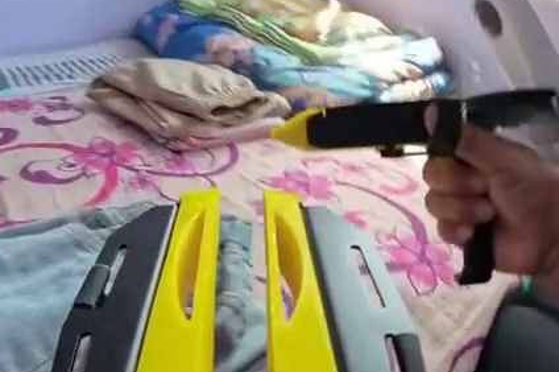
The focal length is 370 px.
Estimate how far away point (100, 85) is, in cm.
84.9
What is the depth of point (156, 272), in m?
0.090
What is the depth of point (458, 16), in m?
1.090
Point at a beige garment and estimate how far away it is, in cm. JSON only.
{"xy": [165, 99], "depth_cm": 72.2}
